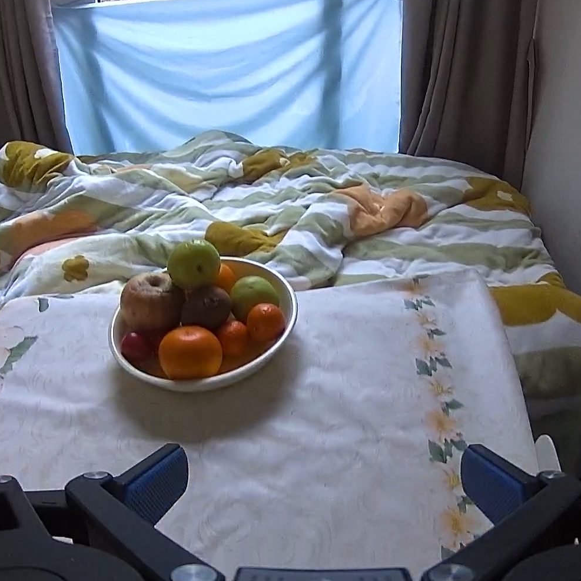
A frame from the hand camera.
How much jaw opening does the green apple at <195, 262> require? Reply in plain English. The green apple at <195, 262> is approximately 55 millimeters in width.
